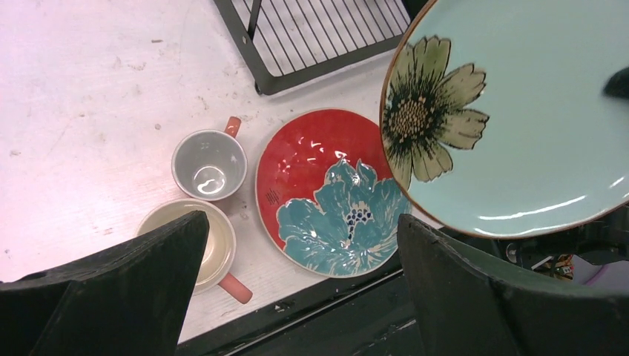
### Give the teal flower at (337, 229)'s coordinates in the camera frame, in centimeters, with axes x forward, y right, z down.
(41.0, 3.1, 6.1)

